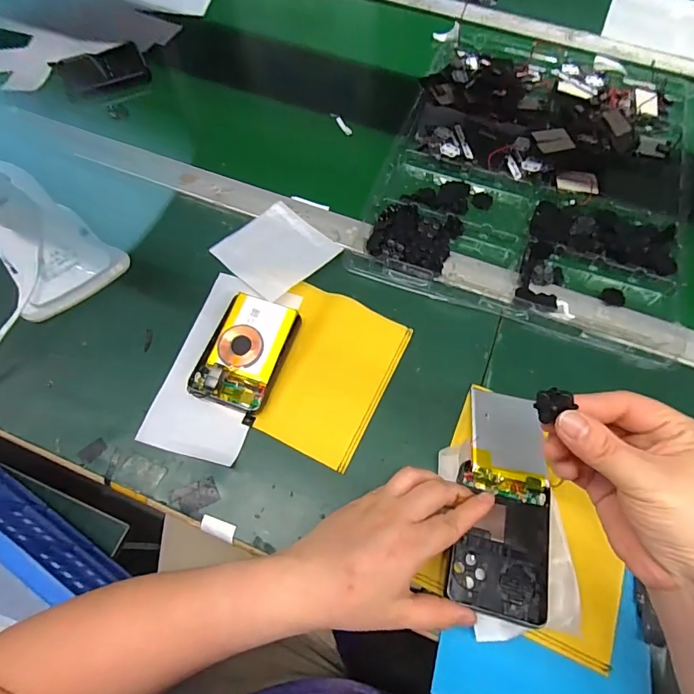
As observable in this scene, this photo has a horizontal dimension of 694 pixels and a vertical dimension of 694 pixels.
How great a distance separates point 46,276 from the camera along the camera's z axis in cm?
41.6

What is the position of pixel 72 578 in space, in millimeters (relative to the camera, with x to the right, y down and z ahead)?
(-259, 218, 414)

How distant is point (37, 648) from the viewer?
0.919 feet

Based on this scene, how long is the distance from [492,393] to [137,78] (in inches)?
24.03

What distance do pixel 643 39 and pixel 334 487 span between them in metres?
0.77

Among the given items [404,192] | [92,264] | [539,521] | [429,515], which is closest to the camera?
[429,515]

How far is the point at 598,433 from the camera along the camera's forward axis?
0.24 m

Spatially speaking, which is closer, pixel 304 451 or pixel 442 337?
pixel 304 451

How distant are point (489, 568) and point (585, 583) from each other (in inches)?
2.86

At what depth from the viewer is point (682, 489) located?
0.728 ft

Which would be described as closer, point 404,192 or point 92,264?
point 92,264

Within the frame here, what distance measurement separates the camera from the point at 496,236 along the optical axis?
0.47 meters

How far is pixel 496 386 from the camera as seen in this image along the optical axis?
40.5 cm

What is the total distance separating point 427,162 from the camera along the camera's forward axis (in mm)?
516

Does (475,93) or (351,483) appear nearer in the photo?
(351,483)

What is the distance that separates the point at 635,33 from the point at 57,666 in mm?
972

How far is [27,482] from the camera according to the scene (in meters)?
0.58

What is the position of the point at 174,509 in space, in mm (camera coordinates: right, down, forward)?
(-141, 133, 358)

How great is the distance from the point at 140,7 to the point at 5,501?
68.9cm

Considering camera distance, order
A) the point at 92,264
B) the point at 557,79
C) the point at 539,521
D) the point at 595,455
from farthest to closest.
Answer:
the point at 557,79 > the point at 92,264 > the point at 539,521 > the point at 595,455

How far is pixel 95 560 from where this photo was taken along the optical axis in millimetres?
498

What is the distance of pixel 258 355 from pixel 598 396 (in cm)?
27.3

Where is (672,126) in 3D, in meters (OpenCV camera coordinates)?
(0.409, -0.277, 0.550)
